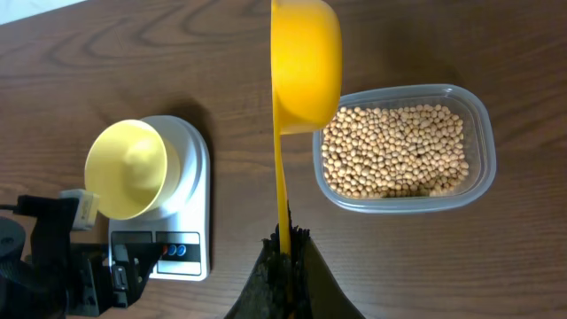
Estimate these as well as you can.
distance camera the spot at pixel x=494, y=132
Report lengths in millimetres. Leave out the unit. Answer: 318
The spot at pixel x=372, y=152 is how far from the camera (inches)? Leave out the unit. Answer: 11.5
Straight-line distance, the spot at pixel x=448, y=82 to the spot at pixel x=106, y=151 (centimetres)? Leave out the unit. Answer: 43.2
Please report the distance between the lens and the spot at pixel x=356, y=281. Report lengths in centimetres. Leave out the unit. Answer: 32.9
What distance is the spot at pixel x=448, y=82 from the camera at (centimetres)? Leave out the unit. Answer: 33.9
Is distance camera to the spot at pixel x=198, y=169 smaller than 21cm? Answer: Nope.
